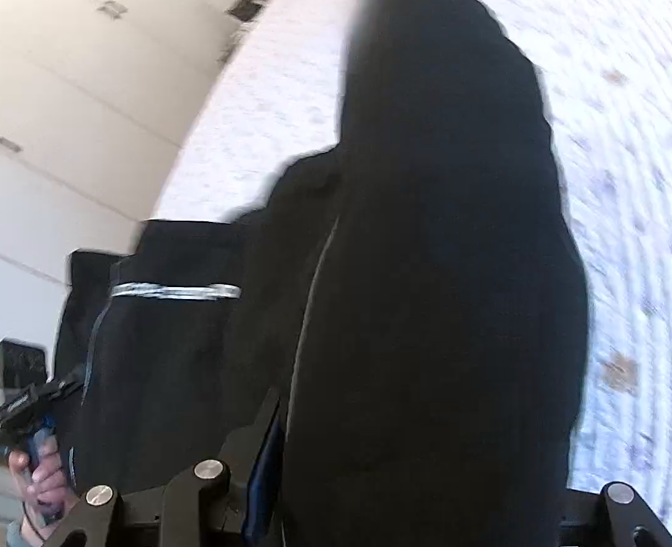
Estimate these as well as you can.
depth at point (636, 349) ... 13 centimetres
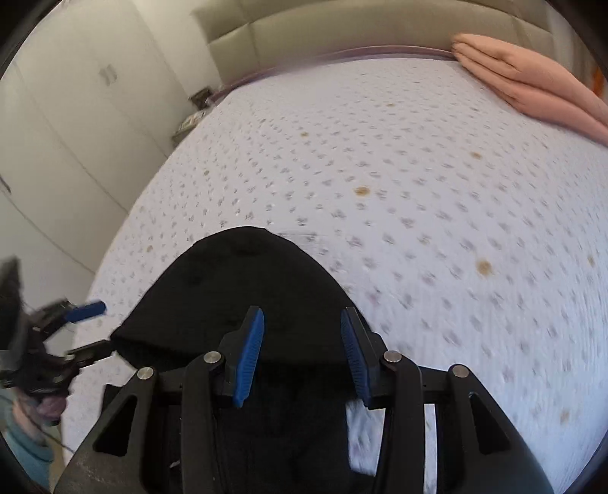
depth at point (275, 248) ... 26 centimetres
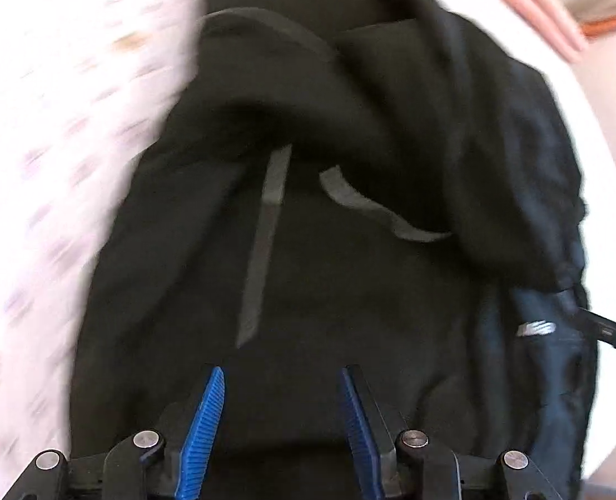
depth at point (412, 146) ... 20 centimetres
